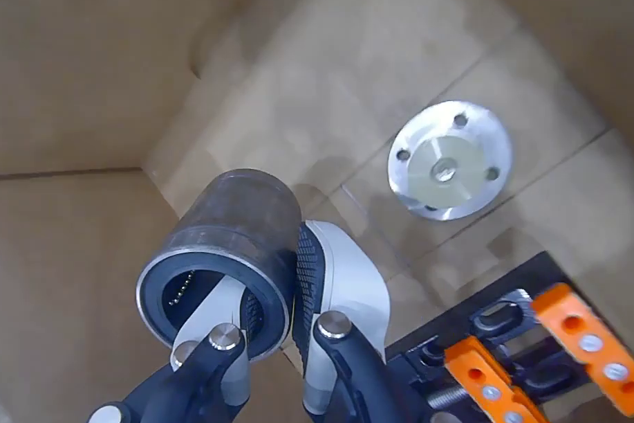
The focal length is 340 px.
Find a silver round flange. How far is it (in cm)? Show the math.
Location: (451, 155)
Edges: (403, 203), (497, 119)
Apparent span = sqrt((497 - 403)^2 + (203 - 119)^2) = 126 px
Real span: about 6.1 cm
Distance from the camera = focal length * real span / apparent span = 340 * 6.1 / 126 = 16.5 cm
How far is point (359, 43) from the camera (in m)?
0.174
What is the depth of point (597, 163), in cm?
14.6
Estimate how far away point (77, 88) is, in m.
0.160
